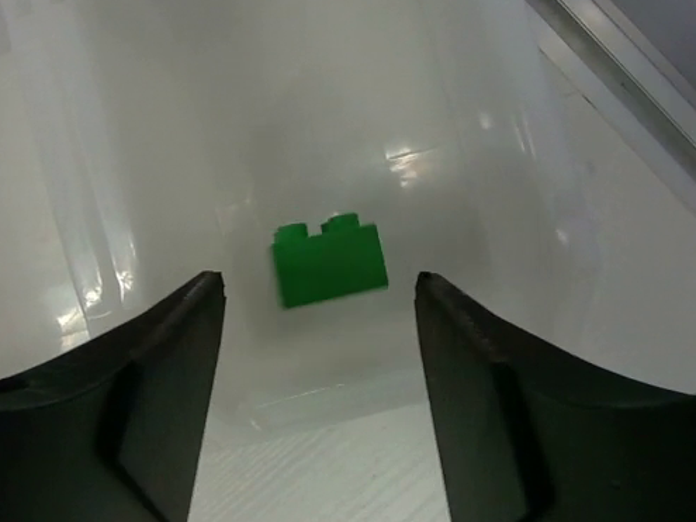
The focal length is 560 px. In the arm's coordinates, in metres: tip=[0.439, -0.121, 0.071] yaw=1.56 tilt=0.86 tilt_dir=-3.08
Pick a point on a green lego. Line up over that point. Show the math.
Green lego: at (339, 262)
Where the gripper would land: (329, 269)
Gap right in the picture: about 0.004 m
Gap up in the picture: about 0.002 m
Picture right, in the arm's axes = (cos(yaw), sin(yaw)) = (cos(1.56), sin(1.56)) = (0.011, 1.000)
Picture up, in the arm's axes = (-sin(yaw), cos(yaw)) = (-1.000, 0.011)
Move = gap right * picture right + gap up * picture up = 0.004 * (0.011, 1.000) + 0.002 * (-1.000, 0.011) = (-0.002, 0.004) m
Goal = tip + move = (0.439, -0.121) + (-0.002, 0.004) = (0.437, -0.117) m
Length of the move = sqrt((-0.002)^2 + 0.004^2) = 0.004 m
Lined up before moving (within 0.02 m)? 0.004 < 0.02, so yes
